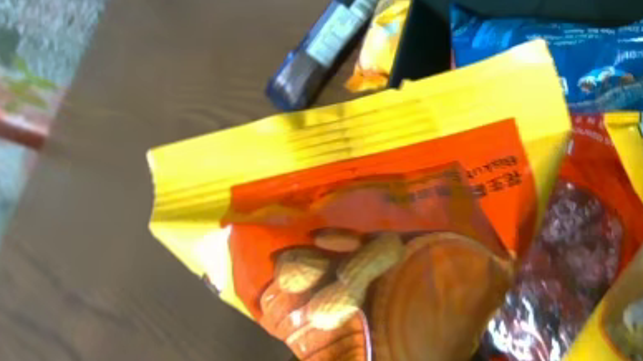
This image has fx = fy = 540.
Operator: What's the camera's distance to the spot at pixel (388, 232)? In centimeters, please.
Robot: 7.1 centimeters
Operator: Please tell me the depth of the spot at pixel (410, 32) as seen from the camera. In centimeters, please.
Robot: 24.0 centimeters
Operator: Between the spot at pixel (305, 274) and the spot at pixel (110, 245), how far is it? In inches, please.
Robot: 21.0 inches
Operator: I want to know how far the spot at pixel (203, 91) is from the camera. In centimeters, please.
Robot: 52.9 centimeters
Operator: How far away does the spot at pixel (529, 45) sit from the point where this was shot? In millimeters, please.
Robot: 83 millimeters
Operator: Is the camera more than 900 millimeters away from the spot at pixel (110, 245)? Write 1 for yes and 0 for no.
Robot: 0
